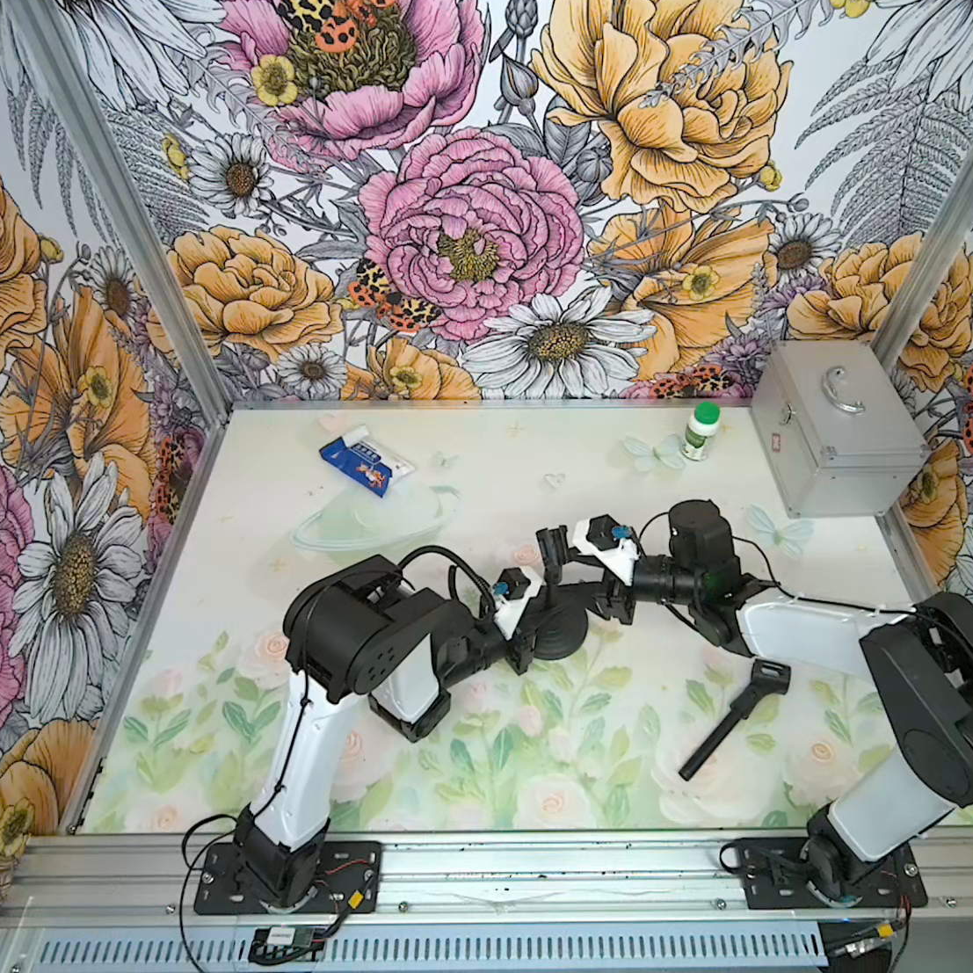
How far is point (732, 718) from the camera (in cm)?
86.0
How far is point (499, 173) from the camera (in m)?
0.946
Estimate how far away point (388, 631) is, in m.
0.575
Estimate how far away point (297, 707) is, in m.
0.595
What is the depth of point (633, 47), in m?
0.824
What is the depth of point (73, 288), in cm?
86.3
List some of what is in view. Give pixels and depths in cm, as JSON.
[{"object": "aluminium front rail", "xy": [83, 874], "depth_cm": 78.7}, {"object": "white green-capped pill bottle", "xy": [703, 423], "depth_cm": 109.6}, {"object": "blue gauze bandage packet", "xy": [376, 468], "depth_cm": 109.7}]
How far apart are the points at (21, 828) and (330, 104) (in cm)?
95.5
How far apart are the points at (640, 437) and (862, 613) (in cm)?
66.1
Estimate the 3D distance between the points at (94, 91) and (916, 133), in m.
1.083
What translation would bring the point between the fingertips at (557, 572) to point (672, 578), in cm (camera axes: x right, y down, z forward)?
13.0, -0.6, -8.0
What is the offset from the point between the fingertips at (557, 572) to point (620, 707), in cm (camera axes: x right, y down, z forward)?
8.5, 18.3, 2.2
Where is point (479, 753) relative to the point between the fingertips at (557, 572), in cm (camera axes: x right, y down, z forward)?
-10.0, 22.7, -1.8
